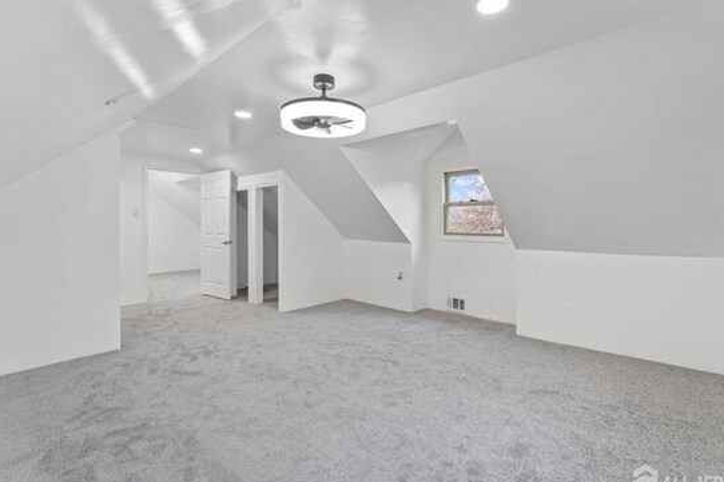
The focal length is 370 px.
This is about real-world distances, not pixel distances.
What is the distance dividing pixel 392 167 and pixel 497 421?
3.25 meters

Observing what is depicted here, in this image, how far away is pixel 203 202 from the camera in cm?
645

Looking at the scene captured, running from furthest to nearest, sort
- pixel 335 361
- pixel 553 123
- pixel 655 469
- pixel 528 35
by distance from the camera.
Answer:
pixel 335 361 > pixel 553 123 > pixel 528 35 > pixel 655 469

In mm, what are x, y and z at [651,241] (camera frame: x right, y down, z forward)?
(2537, -3, 3074)

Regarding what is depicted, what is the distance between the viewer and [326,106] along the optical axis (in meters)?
2.48

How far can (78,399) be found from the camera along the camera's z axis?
2671 mm

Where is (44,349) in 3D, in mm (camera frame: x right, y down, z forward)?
(-2715, 924, 3341)

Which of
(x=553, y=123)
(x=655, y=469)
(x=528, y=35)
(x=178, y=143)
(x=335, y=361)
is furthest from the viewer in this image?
(x=178, y=143)

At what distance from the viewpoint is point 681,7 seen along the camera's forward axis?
5.98ft

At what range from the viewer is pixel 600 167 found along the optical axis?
2.80 metres

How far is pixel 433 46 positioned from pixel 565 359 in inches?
112

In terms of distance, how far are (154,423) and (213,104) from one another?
8.61ft

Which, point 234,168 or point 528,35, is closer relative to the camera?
point 528,35

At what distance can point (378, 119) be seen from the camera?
3611mm

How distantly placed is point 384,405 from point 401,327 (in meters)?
1.87

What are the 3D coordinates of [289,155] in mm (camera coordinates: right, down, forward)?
(-938, -1124, 4826)

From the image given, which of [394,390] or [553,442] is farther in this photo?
[394,390]

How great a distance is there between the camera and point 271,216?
7.25 metres

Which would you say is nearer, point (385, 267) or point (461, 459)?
point (461, 459)

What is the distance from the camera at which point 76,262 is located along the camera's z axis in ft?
11.5

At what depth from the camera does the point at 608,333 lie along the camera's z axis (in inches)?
134

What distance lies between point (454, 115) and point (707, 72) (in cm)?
163

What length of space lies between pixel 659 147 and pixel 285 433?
123 inches
